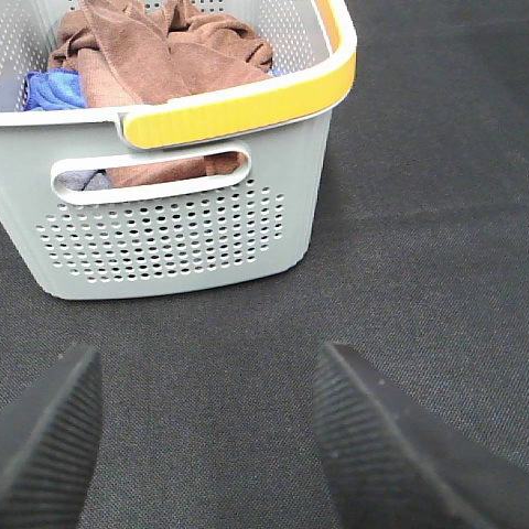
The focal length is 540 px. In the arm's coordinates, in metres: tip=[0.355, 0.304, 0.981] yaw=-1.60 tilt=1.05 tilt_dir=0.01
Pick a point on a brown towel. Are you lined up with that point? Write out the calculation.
Brown towel: pixel (153, 50)
Spot straight below the gripper: below the picture
Gap right in the picture: about -0.055 m
Gap up in the picture: about 0.407 m
Picture right, in the arm's axes = (cos(yaw), sin(yaw)) = (cos(-1.60), sin(-1.60)) = (-0.029, -1.000)
Picture up, in the arm's axes = (-sin(yaw), cos(yaw)) = (1.000, -0.029)
Move = gap right * picture right + gap up * picture up = -0.055 * (-0.029, -1.000) + 0.407 * (1.000, -0.029) = (0.409, 0.043) m
Target = tip + move = (0.355, 0.304) + (0.409, 0.043) = (0.764, 0.347) m
Distance to move = sqrt(0.409^2 + 0.043^2) = 0.411 m
Lined up (within 0.02 m)? 0.411 >= 0.02, so no
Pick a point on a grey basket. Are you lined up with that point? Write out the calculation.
Grey basket: pixel (186, 236)
Spot straight below the gripper: below the picture
Gap right in the picture: about -0.022 m
Gap up in the picture: about 0.190 m
Picture right, in the arm's axes = (cos(yaw), sin(yaw)) = (cos(-1.60), sin(-1.60)) = (-0.029, -1.000)
Picture up, in the arm's axes = (-sin(yaw), cos(yaw)) = (1.000, -0.029)
Move = gap right * picture right + gap up * picture up = -0.022 * (-0.029, -1.000) + 0.190 * (1.000, -0.029) = (0.191, 0.016) m
Target = tip + move = (0.355, 0.304) + (0.191, 0.016) = (0.546, 0.320) m
Distance to move = sqrt(0.191^2 + 0.016^2) = 0.192 m
Lined up (within 0.02 m)? 0.192 >= 0.02, so no
